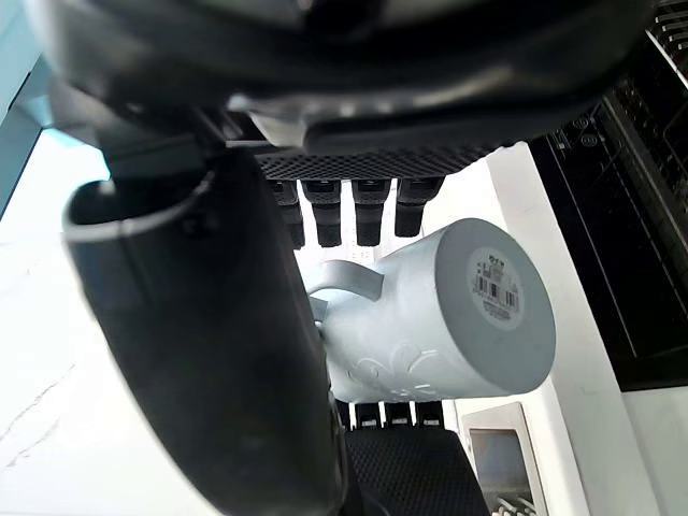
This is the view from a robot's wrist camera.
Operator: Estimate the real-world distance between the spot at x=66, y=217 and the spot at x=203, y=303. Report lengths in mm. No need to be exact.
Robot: Best guess: 24 mm.
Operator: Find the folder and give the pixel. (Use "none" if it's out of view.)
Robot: none
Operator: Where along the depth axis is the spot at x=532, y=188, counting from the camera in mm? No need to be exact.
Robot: About 290 mm from the camera.
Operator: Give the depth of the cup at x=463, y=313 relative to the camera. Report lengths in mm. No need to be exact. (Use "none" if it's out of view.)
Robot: About 119 mm from the camera.
